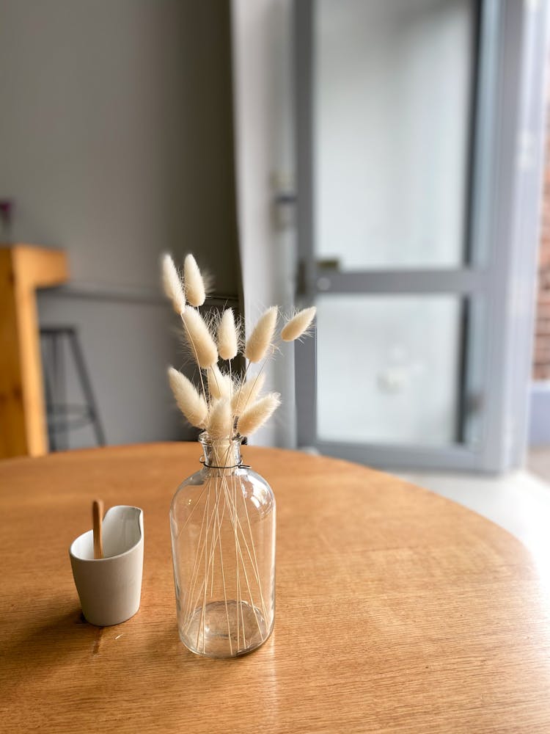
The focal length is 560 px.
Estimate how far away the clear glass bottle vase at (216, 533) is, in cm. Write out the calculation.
Endpoints: (235, 439), (233, 657)
Physical size ≈ 20.7 cm
Size in pixels = √((235 - 233)² + (657 - 439)²) = 218 px
Depth = focal length · physical size / size in pixels = 560 · 20.7 / 218 = 53.2 cm
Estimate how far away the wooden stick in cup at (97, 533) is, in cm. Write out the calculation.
Endpoints: (97, 499), (97, 559)
Physical size ≈ 6.1 cm
Size in pixels = 559 - 499 = 60 px
Depth = focal length · physical size / size in pixels = 560 · 6.1 / 60 = 56.9 cm
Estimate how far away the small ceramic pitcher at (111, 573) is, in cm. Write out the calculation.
Endpoints: (111, 507), (111, 626)
Physical size ≈ 11.9 cm
Size in pixels = 626 - 507 = 119 px
Depth = focal length · physical size / size in pixels = 560 · 11.9 / 119 = 56.0 cm
